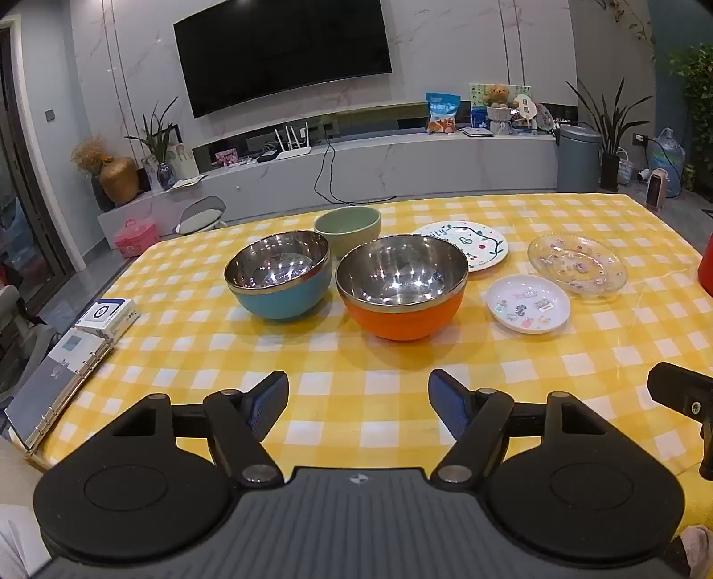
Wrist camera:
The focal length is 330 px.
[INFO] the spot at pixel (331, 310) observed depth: 0.384 m
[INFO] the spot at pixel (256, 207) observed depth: 1.813 m
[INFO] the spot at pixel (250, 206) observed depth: 1.806 m
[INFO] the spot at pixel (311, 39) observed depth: 1.357 m
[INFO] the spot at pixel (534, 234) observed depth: 0.458 m
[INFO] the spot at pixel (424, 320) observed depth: 0.281 m
